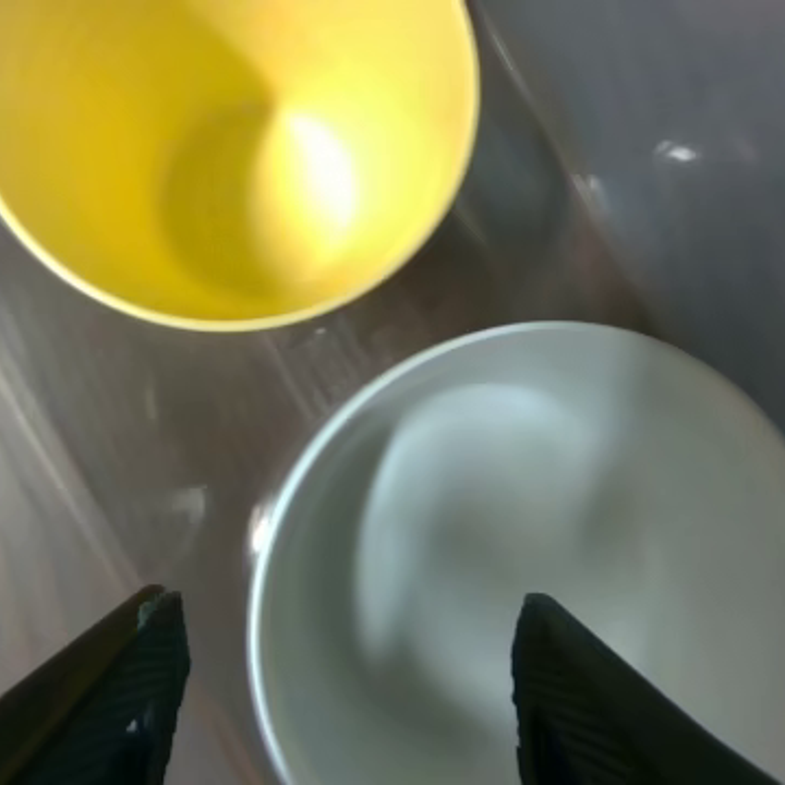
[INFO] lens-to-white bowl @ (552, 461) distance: 7.7 in
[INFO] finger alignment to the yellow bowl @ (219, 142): 1.3 in left; 2.1 in up
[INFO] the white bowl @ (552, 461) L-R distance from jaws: 2.3 in right
